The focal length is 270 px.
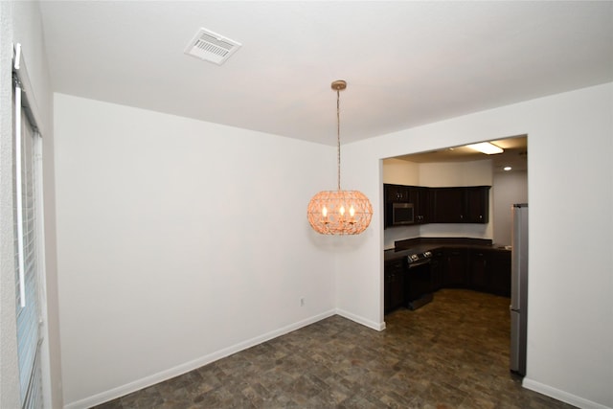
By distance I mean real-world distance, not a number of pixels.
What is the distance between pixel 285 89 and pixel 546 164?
2.57 metres

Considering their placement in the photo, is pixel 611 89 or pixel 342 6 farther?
pixel 611 89

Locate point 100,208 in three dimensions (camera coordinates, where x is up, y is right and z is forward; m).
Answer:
(-0.04, -1.95, 2.53)

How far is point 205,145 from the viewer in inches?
125

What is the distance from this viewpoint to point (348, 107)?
2793 millimetres

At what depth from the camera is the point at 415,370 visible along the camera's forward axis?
299 centimetres

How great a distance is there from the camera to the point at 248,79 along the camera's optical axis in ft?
7.09

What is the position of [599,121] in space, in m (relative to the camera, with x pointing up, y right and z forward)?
(0.72, 2.52, 2.30)

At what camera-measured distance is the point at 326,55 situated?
1810 millimetres

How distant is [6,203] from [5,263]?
149 millimetres

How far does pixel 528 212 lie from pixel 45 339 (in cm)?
412

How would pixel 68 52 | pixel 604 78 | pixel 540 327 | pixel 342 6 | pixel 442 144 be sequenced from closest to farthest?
pixel 342 6
pixel 68 52
pixel 604 78
pixel 540 327
pixel 442 144

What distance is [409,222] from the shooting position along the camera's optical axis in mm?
5602

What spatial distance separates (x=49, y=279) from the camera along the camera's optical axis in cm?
181

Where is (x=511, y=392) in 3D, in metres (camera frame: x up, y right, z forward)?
(-1.84, 2.01, 2.62)

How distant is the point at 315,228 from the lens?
8.09 feet

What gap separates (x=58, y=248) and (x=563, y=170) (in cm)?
460

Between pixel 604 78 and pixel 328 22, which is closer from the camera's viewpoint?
pixel 328 22

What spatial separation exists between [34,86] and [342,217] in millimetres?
2005

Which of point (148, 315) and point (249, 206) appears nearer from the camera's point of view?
point (148, 315)

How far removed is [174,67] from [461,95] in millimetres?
2470

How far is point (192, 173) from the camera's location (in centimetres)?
308

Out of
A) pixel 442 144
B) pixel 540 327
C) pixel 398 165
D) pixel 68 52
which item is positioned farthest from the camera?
pixel 398 165
